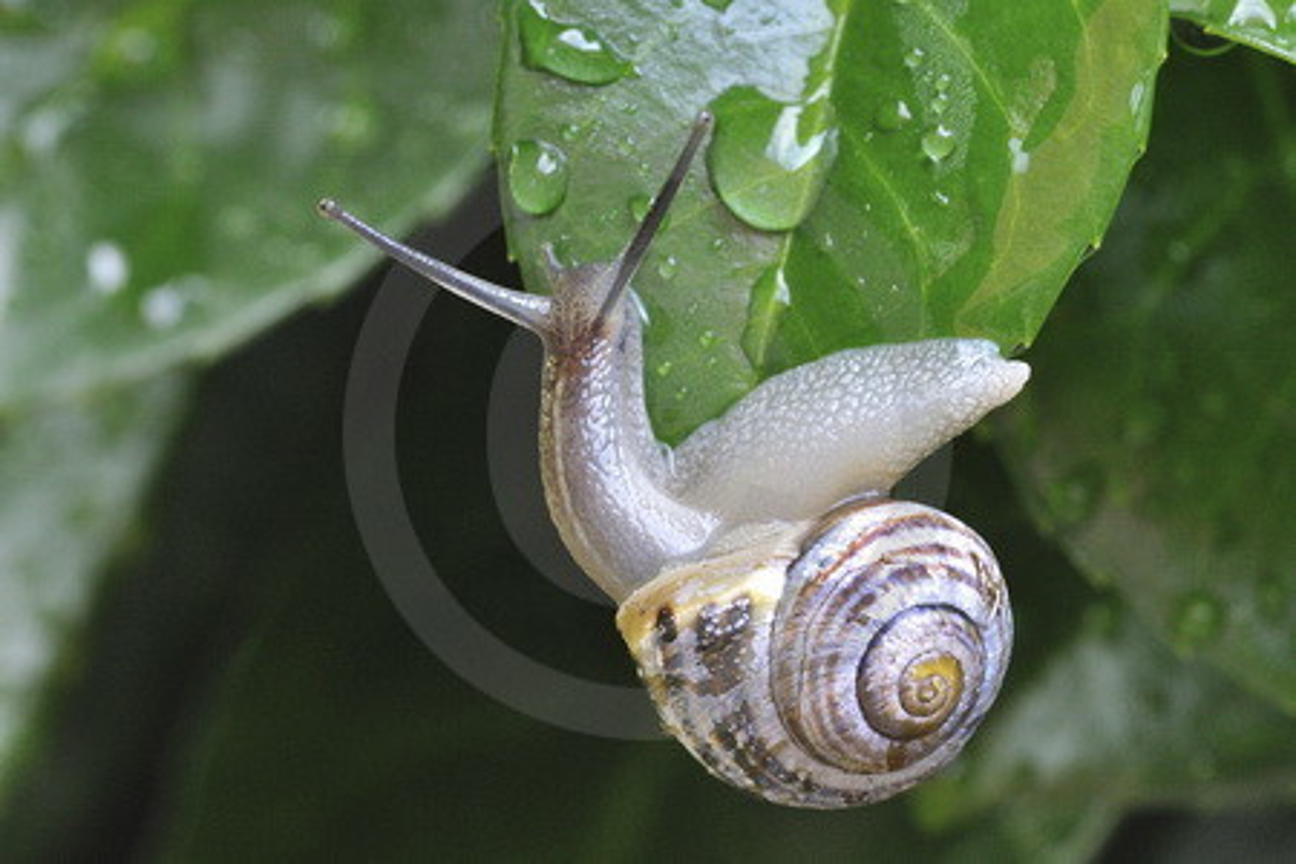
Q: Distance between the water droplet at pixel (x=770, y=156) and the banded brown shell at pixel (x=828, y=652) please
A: 3.2 cm
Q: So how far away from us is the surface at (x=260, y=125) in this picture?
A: 16.6 cm
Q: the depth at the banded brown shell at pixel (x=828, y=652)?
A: 15.7 cm
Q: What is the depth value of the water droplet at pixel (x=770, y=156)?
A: 14.0 cm
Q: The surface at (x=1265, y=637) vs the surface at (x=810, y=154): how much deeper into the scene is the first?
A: 2.2 cm
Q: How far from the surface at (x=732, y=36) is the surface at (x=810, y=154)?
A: 0.7 cm
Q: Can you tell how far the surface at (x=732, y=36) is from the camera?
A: 13.9 cm
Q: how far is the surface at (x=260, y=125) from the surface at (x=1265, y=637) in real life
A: 6.8 cm
